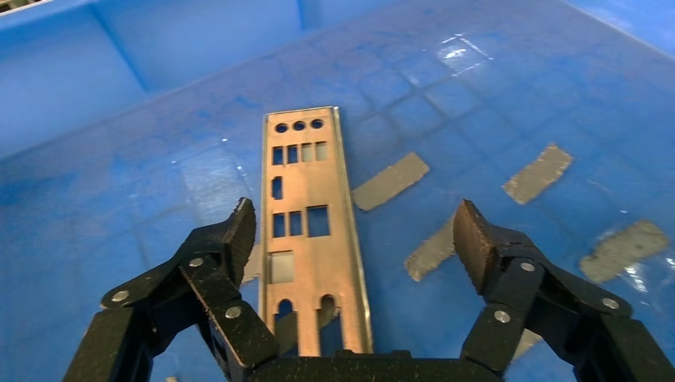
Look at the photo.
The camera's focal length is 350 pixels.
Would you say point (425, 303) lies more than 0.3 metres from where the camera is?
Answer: no
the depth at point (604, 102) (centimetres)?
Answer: about 21 centimetres
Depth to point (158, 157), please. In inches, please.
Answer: about 8 inches
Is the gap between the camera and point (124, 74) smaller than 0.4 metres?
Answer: yes
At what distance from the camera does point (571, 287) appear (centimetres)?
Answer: about 10 centimetres
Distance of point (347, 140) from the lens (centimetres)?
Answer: about 21 centimetres
